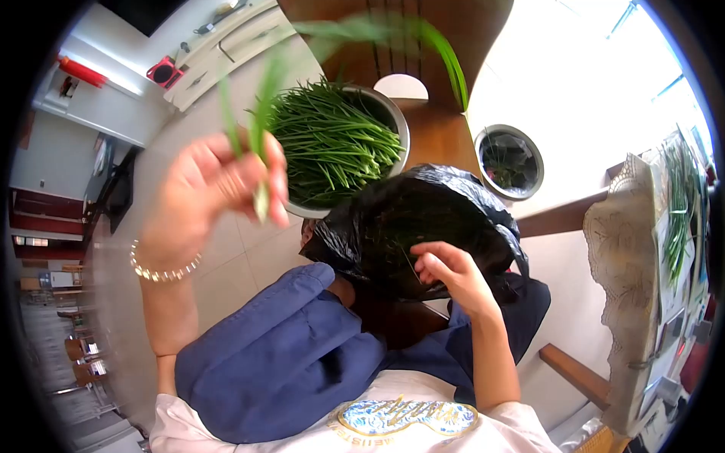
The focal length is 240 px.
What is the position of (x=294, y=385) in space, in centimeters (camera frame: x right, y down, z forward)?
(-5.9, 13.4, 16.0)

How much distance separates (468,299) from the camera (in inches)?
10.41

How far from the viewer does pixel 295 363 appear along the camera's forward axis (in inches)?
7.08

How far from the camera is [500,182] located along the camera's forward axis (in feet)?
2.604

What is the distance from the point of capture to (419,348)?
381mm

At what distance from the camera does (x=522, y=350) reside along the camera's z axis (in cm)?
36.6

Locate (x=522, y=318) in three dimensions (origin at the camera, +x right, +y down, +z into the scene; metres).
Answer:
(0.342, 0.190, 0.384)

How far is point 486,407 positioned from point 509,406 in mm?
56

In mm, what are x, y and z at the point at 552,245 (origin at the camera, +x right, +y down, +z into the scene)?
(929, 75, 870)

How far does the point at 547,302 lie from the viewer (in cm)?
39.6

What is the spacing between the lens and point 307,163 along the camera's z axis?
0.469m

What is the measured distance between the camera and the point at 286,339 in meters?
0.210

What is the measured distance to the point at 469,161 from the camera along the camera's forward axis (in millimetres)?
507
